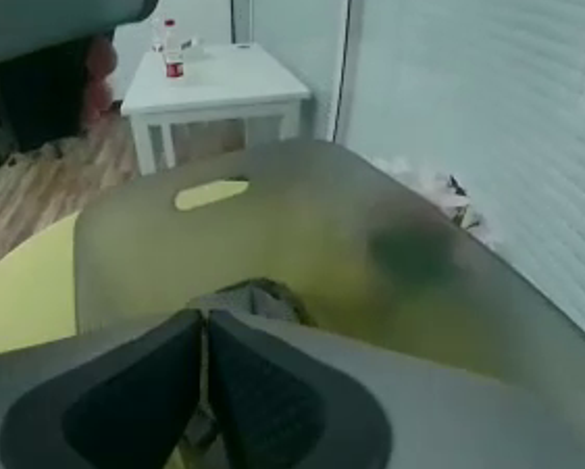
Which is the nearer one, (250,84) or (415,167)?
(415,167)

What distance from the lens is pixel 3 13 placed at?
5.2 cm

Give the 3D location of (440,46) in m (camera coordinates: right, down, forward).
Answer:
(0.259, -0.284, 0.459)

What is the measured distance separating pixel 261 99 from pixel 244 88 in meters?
0.085

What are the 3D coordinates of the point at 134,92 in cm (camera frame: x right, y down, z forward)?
(-51.0, -45.7, 87.2)

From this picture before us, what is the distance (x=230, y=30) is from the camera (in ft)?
7.518

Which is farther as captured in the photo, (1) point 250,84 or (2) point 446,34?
(1) point 250,84

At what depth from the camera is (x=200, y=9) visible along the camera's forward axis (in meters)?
2.088

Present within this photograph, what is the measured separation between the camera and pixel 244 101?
92.6cm

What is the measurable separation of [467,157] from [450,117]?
69 mm

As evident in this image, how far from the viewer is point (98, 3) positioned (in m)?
0.068

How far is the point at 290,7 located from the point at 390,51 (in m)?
0.636

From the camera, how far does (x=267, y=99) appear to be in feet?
3.132

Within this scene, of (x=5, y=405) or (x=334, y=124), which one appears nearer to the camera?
(x=5, y=405)

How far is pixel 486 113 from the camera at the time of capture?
0.422 meters

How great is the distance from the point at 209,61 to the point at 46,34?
132.5cm

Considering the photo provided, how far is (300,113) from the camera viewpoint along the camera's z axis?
1.125 m
